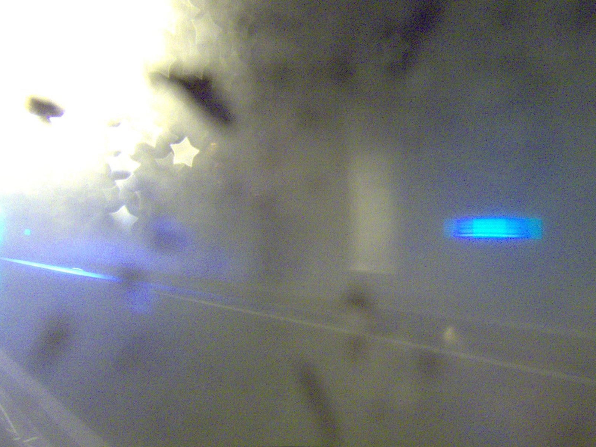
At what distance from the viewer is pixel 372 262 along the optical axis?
22.3 feet

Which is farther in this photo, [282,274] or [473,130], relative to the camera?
[282,274]

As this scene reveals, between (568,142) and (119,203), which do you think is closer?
(568,142)

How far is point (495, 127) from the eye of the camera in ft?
18.2

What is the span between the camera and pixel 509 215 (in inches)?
215

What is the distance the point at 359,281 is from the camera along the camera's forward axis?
6.90 meters

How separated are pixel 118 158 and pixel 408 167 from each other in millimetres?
10755

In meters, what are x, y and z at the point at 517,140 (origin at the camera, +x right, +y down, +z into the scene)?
(3.16, -1.16, 5.37)

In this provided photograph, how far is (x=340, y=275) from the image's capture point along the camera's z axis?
7.20 m

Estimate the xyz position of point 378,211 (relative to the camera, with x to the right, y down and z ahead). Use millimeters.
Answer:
(1480, -219, 6851)

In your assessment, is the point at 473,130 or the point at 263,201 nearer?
the point at 473,130

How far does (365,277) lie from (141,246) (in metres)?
8.74

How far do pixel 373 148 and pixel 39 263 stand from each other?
18.2 metres

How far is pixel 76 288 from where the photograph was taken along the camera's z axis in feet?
33.3

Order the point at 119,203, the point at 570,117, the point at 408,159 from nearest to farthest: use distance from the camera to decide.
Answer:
the point at 570,117 → the point at 408,159 → the point at 119,203

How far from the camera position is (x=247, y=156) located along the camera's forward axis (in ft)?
29.8

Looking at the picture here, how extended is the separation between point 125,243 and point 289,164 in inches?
328

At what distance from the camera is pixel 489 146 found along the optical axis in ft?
18.3

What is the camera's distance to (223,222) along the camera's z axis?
9789mm

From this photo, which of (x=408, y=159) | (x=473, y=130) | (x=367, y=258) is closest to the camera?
(x=473, y=130)

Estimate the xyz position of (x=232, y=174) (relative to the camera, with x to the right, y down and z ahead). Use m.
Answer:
(-1.69, -1.22, 9.52)

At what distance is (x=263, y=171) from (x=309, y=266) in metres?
2.40

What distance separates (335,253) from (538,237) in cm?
339
